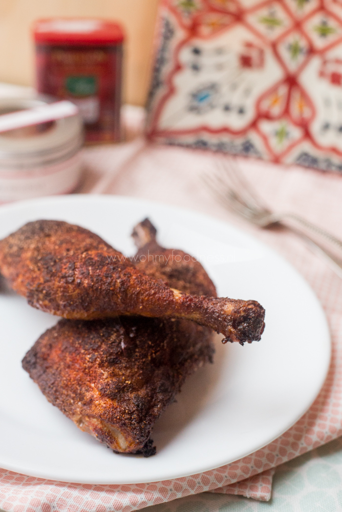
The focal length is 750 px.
size winner the red tin lid or the spice tin ... spice tin
true distance the red tin lid at (x=78, y=31) to the spice tin at (x=83, y=71) (cm) ... 2.7
the spice tin span across (cm) ... 6.3
the red tin lid depth from viewpoint (cm) ... 51.1
camera depth of the spice tin (cm) ... 52.3
